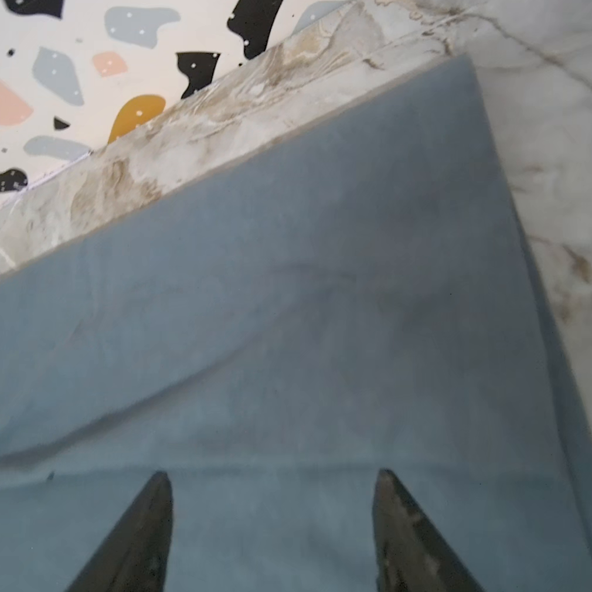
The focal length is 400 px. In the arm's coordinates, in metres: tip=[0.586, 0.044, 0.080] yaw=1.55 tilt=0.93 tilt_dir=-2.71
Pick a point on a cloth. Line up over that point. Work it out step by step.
Cloth: at (299, 330)
Going straight down, the gripper lands at: (346, 466)
Gap right in the picture ≈ -0.017 m
Gap up in the picture ≈ 0.047 m
Picture right, in the arm's axes = (cos(yaw), sin(yaw)) = (cos(1.55), sin(1.55)) = (0.021, 1.000)
Picture up, in the arm's axes = (-sin(yaw), cos(yaw)) = (-1.000, 0.021)
Move = gap right × picture right + gap up × picture up = -0.017 × (0.021, 1.000) + 0.047 × (-1.000, 0.021) = (-0.047, -0.016) m
Goal = tip + move = (0.586, 0.044) + (-0.047, -0.016) = (0.539, 0.028) m
Length of the move = √((-0.047)² + (-0.016)²) = 0.050 m
Lined up before the move (within 0.02 m)? 0.050 ≥ 0.02, so no
